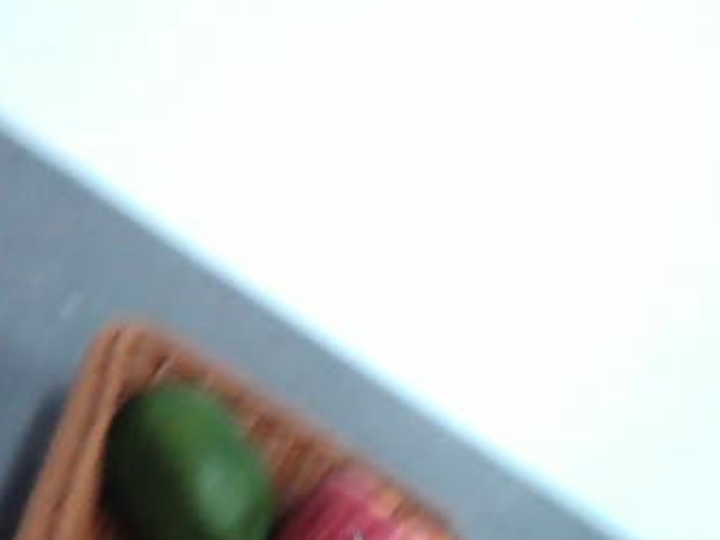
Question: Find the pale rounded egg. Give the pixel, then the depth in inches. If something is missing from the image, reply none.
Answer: none

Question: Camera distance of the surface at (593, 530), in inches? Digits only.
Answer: 32.5

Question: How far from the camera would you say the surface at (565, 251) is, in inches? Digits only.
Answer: 30.2

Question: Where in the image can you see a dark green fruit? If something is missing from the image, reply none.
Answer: (187, 482)

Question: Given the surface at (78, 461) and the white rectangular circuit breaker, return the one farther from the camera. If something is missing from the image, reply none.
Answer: none

